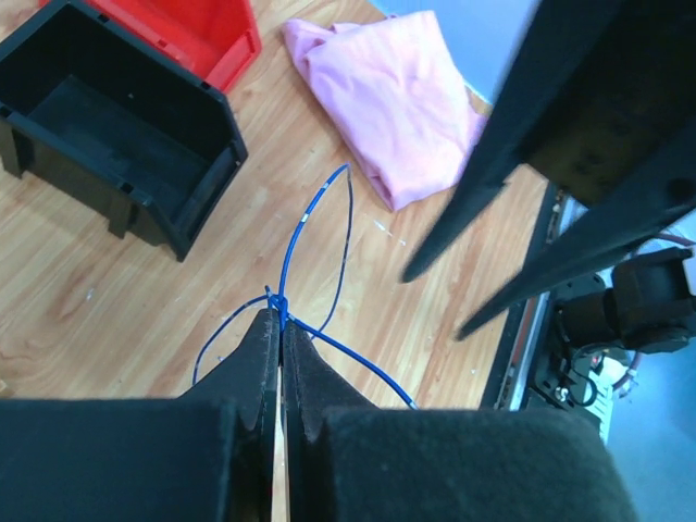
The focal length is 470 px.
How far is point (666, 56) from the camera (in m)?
0.126
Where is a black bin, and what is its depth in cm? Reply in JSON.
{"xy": [107, 120], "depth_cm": 40.8}
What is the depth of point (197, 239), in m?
0.406
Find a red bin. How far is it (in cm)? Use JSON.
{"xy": [202, 32], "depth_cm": 47.2}
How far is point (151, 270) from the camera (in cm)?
38.1
